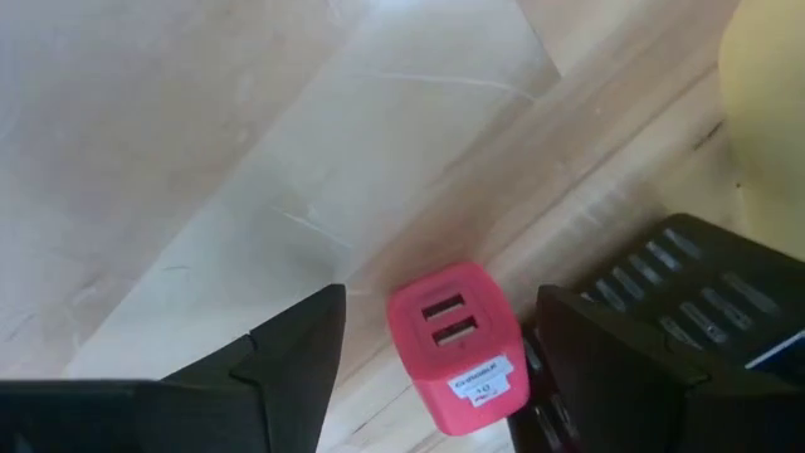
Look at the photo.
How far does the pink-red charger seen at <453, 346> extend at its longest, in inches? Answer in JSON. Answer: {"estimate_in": 1.9}
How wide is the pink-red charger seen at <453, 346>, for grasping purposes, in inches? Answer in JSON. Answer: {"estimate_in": 1.3}
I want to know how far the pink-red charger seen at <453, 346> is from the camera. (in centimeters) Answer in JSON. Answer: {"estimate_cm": 11.0}
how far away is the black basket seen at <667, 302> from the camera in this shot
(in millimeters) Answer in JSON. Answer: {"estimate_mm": 122}
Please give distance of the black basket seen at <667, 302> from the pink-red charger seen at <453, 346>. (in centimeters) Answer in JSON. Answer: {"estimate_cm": 6.8}
